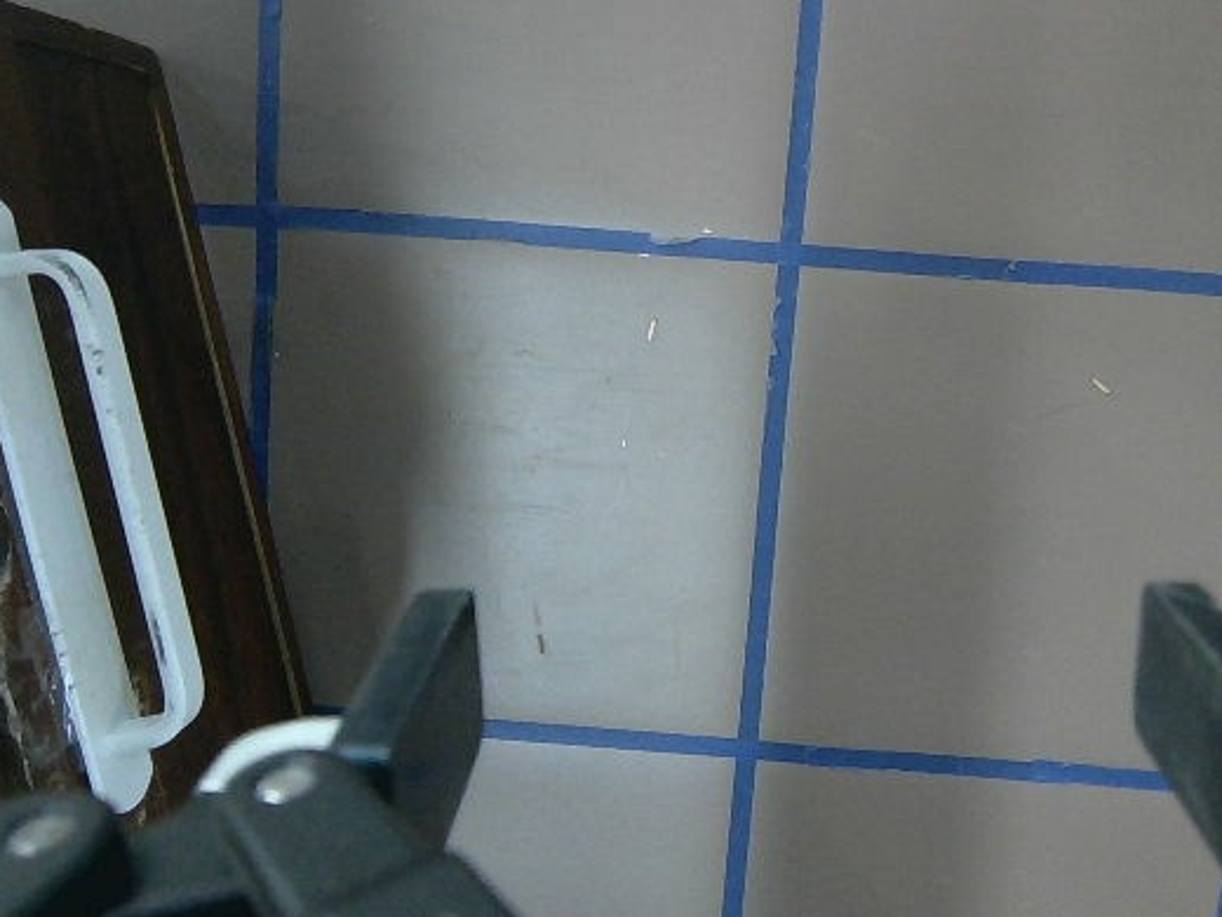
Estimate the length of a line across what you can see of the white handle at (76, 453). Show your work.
True span ~ 16.2 cm
Endpoints: (26, 253), (151, 747)
Span in pixels = sqrt((151 - 26)**2 + (747 - 253)**2) = 510 px
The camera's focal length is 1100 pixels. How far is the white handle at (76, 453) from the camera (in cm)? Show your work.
Depth = focal length * true span / span in pixels = 1100 * 16.2 / 510 = 34.9 cm
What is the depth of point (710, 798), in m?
0.525
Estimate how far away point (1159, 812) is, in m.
0.523
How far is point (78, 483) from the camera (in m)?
0.375
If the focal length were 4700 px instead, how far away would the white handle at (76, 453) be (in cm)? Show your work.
Depth = focal length * true span / span in pixels = 4700 * 16.2 / 510 = 149.3 cm
